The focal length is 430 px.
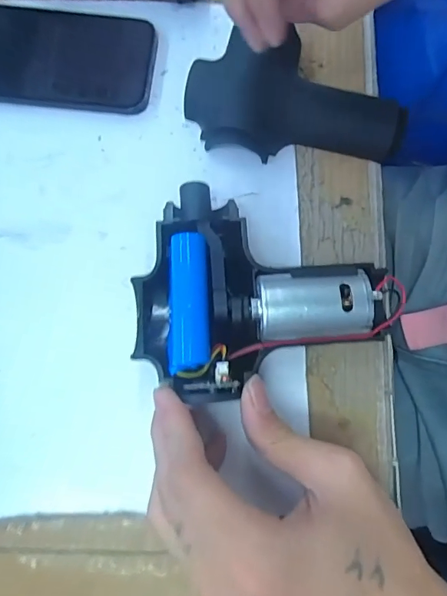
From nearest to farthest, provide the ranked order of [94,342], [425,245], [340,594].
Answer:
[340,594]
[94,342]
[425,245]

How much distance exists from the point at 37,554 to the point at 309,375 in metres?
0.164

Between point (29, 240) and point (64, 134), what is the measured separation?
73 mm

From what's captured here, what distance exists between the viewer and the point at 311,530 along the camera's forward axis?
0.178 metres

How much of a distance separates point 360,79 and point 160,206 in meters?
0.167

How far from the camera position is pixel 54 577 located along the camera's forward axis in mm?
240

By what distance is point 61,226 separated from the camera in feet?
0.891

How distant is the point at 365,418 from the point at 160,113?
22.9cm

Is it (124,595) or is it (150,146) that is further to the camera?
(150,146)

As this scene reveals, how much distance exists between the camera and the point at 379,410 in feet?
0.811

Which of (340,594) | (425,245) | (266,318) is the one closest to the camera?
(340,594)

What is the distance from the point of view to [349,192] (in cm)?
26.9

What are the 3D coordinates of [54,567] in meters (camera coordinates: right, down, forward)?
(-0.082, 0.131, 0.241)

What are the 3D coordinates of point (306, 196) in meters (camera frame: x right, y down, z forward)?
(0.054, -0.067, 0.269)

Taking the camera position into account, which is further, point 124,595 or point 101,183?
point 101,183

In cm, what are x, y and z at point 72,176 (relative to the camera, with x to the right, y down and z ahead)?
(-9.4, -7.8, 27.6)

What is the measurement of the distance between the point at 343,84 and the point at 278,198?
0.339 feet

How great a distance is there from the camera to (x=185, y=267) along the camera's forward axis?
0.226 meters

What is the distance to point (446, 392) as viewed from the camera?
1.191 ft

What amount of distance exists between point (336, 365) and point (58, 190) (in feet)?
0.655

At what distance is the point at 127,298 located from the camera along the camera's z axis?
0.266 m

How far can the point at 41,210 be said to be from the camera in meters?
0.273

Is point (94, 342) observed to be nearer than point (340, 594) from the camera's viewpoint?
No
